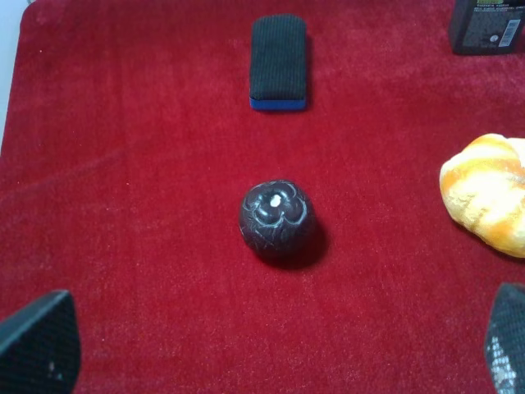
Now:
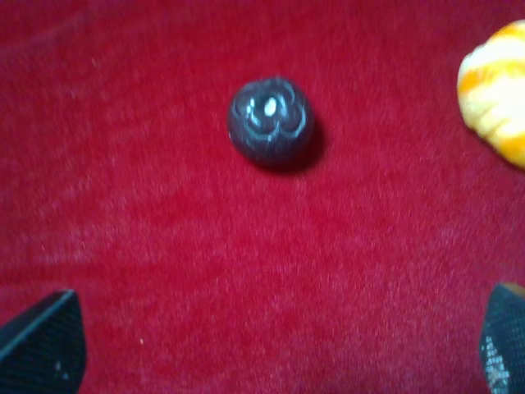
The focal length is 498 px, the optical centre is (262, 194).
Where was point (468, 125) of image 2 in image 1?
[455, 219]
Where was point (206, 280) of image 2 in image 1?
[218, 372]
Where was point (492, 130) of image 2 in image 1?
[477, 220]
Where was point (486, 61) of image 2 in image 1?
[459, 162]
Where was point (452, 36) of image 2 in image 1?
[432, 153]
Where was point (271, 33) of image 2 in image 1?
[276, 156]
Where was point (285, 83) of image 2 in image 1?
[288, 182]
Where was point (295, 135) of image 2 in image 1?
[298, 223]
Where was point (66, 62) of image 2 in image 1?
[104, 185]
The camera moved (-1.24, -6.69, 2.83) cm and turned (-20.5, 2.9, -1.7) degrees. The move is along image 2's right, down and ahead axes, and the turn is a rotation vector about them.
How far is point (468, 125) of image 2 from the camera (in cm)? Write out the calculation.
Same point in image 1: (455, 219)
Lens distortion: small
Without the rotation = (455, 219) rotated by (20.5, -2.9, 1.7) degrees = (436, 43)
Disparity in y = 43 − 125 = -82 px
Pixels from centre = 43 − 194 = -151 px
Depth = (focal length × move down − pixels from centre × move ahead) ÷ disparity = (498 × (-6.69) − (-151) × 2.83) ÷ (-82) = (-3331.62 − (-427.33)) ÷ (-82) = -2904.29 ÷ (-82) = 35.4 cm
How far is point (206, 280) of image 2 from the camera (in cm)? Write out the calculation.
Same point in image 1: (218, 372)
Lens distortion: small
Without the rotation = (218, 372) rotated by (20.5, -2.9, 1.7) degrees = (193, 186)
Disparity in y = 186 − 280 = -94 px
Pixels from centre = 186 − 194 = -8 px
Depth = (focal length × move down − pixels from centre × move ahead) ÷ disparity = (498 × (-6.69) − (-8) × 2.83) ÷ (-94) = (-3331.62 − (-22.64)) ÷ (-94) = -3308.98 ÷ (-94) = 35.2 cm
